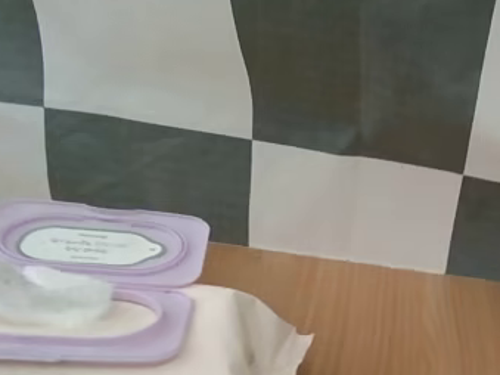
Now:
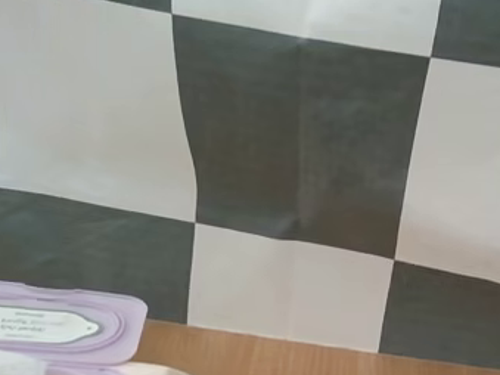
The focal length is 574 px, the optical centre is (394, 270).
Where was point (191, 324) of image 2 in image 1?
[252, 246]
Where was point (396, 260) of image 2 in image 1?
[465, 175]
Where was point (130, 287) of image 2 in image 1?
[191, 207]
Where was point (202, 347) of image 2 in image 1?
[266, 269]
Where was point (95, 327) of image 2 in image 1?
[158, 248]
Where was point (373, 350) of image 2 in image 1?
[440, 271]
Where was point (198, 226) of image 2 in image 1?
[255, 143]
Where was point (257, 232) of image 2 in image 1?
[317, 148]
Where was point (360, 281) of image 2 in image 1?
[427, 199]
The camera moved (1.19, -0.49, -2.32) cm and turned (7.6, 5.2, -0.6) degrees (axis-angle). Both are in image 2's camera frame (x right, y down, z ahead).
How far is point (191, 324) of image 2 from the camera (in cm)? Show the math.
Same point in image 1: (252, 246)
Lens distortion: small
Corrected for the turn = (252, 246) rotated by (-7.6, -5.2, 0.6) degrees = (195, 321)
Disparity in x = 195 - 191 = 4 px, too small to triangulate
Depth ~ 45.7 cm
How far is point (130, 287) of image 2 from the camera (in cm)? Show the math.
Same point in image 1: (191, 207)
Lens distortion: small
Corrected for the turn = (191, 207) rotated by (-7.6, -5.2, 0.6) degrees = (132, 280)
Disparity in y = 280 - 287 = -7 px, too small to triangulate
Depth ~ 44.8 cm
